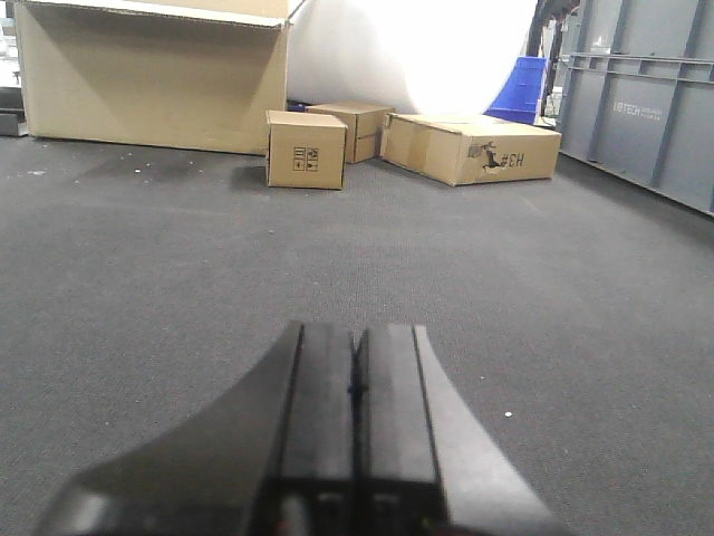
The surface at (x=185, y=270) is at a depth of 52 centimetres.
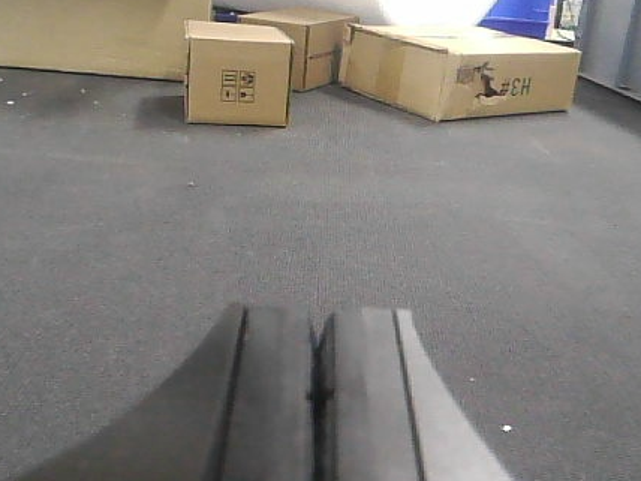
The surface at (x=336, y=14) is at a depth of 106 centimetres.
